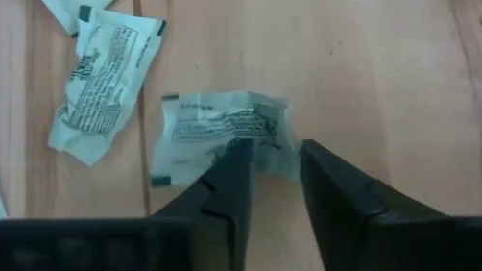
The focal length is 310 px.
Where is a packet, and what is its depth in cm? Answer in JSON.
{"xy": [119, 37], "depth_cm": 11.3}
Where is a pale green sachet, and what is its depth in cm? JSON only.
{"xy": [211, 118], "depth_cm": 10.6}
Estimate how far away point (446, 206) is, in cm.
10.6
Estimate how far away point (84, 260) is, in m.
0.03
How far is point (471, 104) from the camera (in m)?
0.11
